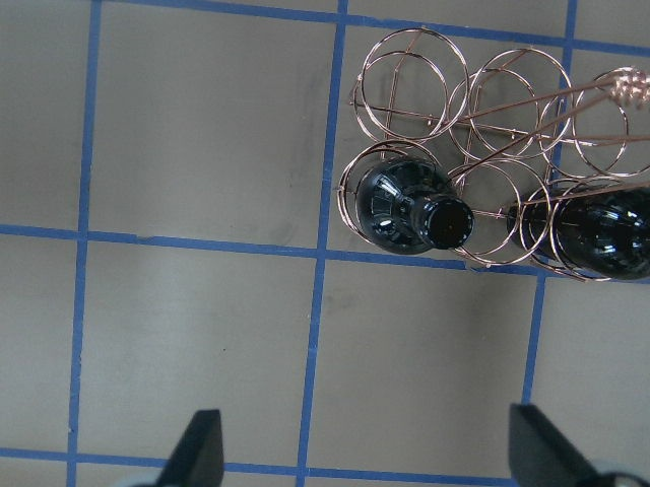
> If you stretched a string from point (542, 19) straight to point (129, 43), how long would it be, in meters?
0.41 meters.
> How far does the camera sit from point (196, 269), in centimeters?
48 centimeters.
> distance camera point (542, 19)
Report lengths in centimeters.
47 centimeters.
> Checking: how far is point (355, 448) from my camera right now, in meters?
0.51 meters.
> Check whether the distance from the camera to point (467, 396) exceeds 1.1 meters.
No.
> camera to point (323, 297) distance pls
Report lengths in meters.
0.49 meters.
